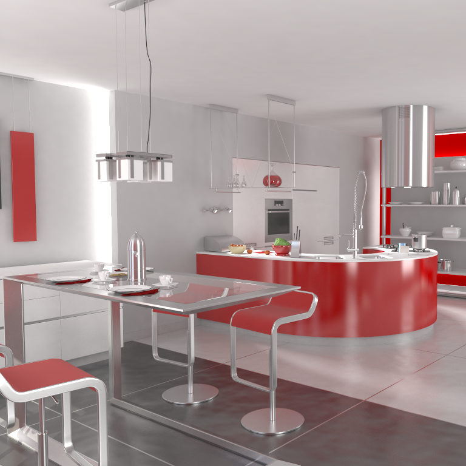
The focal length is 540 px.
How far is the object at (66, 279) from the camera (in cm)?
312.4
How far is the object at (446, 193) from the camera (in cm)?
823.9
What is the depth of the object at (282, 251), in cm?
591.0
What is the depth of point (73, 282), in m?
3.032
